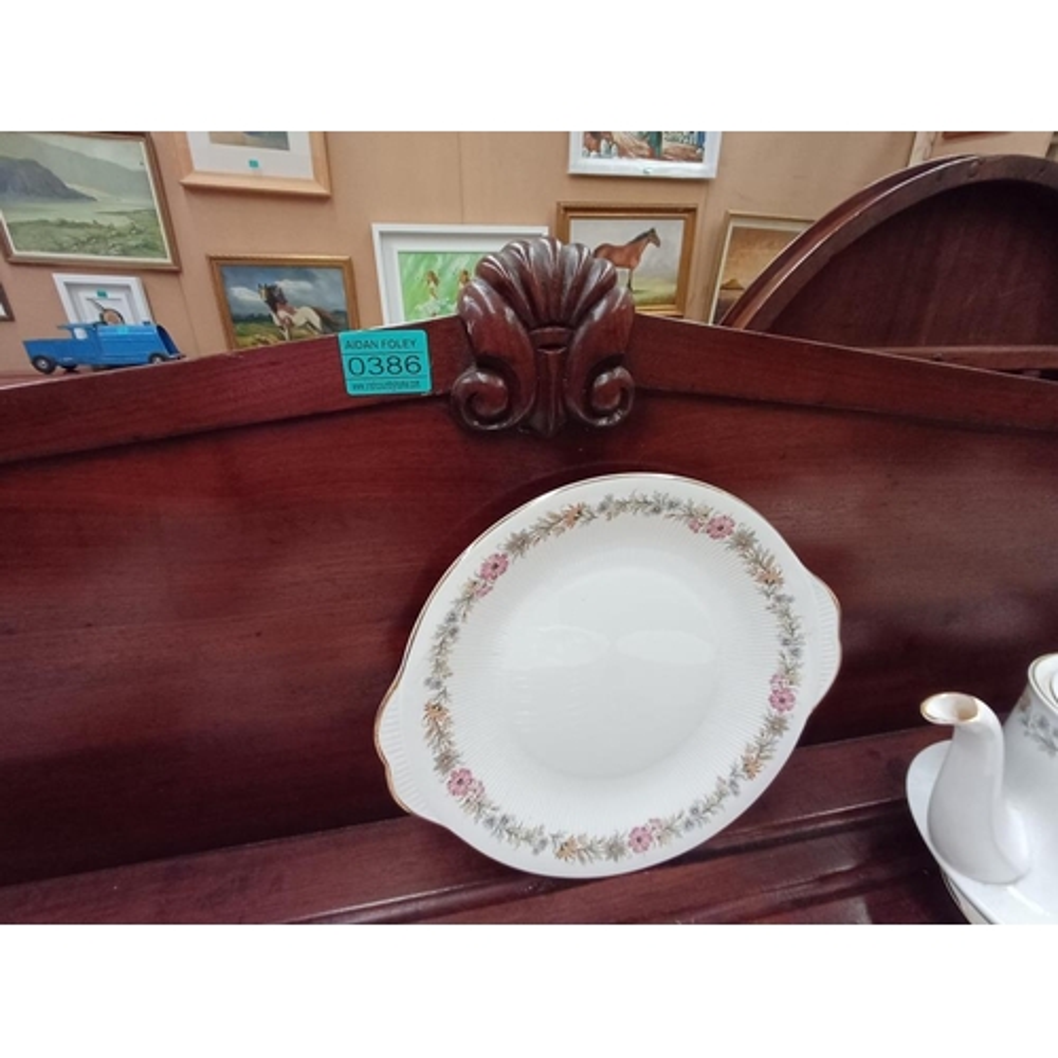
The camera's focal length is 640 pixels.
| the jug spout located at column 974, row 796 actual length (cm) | 11.2 |
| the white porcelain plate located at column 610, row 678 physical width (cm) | 27.6 |
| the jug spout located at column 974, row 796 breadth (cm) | 4.3 |
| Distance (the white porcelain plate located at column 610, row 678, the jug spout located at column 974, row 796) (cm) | 22.3 |
